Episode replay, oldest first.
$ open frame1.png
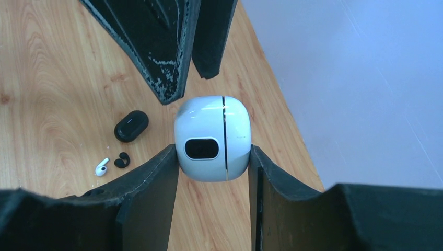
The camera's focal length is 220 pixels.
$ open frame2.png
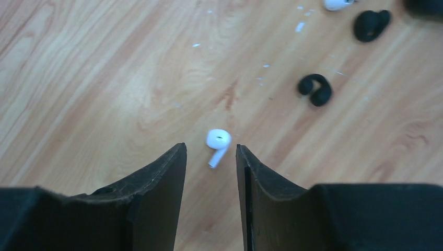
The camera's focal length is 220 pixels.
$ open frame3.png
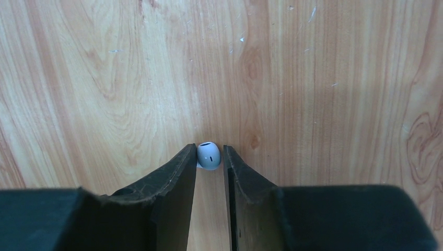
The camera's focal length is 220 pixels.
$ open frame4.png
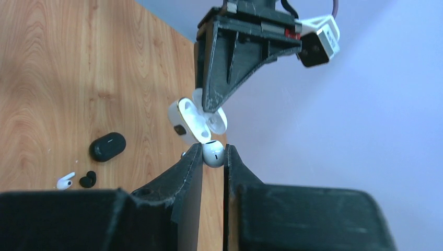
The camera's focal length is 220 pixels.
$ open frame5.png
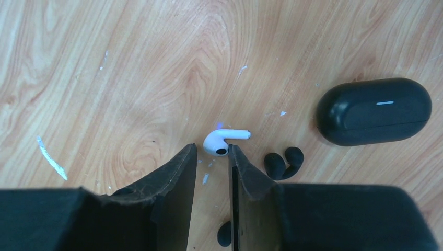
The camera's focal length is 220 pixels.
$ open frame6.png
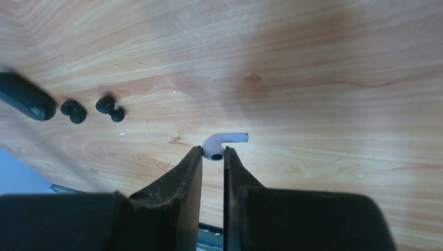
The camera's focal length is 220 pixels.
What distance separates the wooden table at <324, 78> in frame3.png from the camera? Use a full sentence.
The distance from the camera to the wooden table at <324, 78> in frame3.png is 0.129 meters.
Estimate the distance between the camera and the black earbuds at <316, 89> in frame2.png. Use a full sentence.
The depth of the black earbuds at <316, 89> in frame2.png is 0.175 meters.
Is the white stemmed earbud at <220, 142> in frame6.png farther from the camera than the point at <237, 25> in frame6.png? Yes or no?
yes
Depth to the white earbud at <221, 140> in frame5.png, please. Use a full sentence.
The distance between the lens and the white earbud at <221, 140> in frame5.png is 0.150 meters.
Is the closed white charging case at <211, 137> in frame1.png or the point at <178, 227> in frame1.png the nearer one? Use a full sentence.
Comparing how far the closed white charging case at <211, 137> in frame1.png and the point at <178, 227> in frame1.png are from the camera, the nearer is the closed white charging case at <211, 137> in frame1.png.
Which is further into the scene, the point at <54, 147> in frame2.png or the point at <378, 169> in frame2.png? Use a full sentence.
Of the point at <54, 147> in frame2.png and the point at <378, 169> in frame2.png, the one farther from the camera is the point at <378, 169> in frame2.png.
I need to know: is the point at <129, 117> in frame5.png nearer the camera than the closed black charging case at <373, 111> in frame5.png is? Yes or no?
no
